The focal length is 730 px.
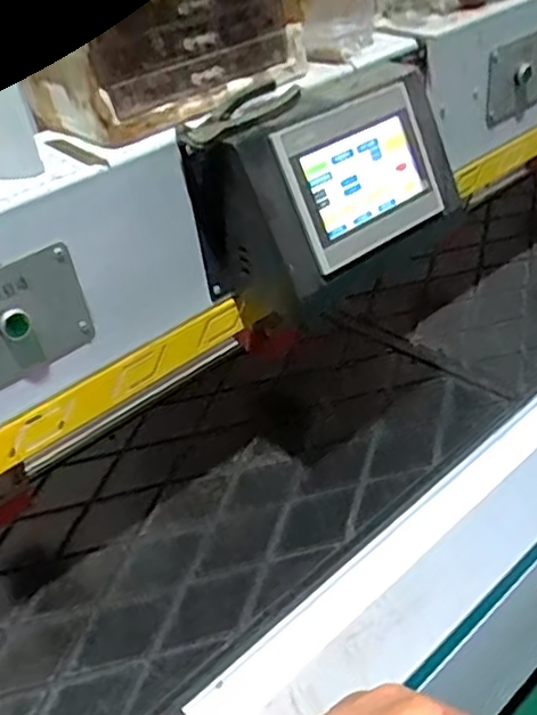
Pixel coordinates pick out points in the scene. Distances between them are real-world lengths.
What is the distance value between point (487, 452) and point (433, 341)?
0.774ft

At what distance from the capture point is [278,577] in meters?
0.857

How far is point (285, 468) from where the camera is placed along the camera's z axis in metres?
1.010

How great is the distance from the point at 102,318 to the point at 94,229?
9.4cm

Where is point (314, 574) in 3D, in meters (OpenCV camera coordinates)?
(0.054, 0.256, 0.848)

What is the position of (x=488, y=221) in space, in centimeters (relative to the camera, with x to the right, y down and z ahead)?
(43.8, -26.7, 147.5)

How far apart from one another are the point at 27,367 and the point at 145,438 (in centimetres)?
40.2

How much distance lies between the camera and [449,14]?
3.258 ft

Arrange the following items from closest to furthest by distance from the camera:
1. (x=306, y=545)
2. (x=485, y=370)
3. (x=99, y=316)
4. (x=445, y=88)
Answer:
(x=99, y=316) < (x=306, y=545) < (x=445, y=88) < (x=485, y=370)

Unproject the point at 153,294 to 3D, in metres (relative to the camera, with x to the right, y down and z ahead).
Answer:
(-0.124, -0.066, 0.810)

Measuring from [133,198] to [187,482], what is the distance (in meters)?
0.431

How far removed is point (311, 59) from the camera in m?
0.882

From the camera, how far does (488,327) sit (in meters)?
1.214

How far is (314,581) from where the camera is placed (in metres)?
0.841

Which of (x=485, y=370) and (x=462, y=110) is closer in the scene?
(x=462, y=110)

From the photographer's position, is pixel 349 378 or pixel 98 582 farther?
pixel 349 378

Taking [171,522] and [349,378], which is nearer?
[171,522]

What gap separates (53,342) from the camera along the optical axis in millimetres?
727

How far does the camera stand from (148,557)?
0.920 metres

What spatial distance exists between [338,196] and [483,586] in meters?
0.532

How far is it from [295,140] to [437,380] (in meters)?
0.521

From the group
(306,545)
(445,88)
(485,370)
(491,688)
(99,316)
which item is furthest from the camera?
(491,688)

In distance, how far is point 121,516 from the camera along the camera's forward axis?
0.985 m
